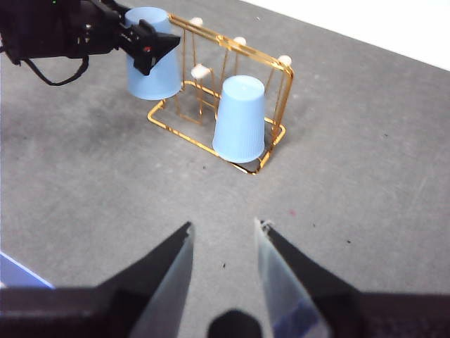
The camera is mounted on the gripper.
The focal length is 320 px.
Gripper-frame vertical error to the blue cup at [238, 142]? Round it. down 2 in
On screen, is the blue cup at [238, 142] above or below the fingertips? above
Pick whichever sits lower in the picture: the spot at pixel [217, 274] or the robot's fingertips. the spot at pixel [217, 274]
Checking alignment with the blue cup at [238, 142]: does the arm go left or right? right
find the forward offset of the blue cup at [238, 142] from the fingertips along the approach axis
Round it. 13 in
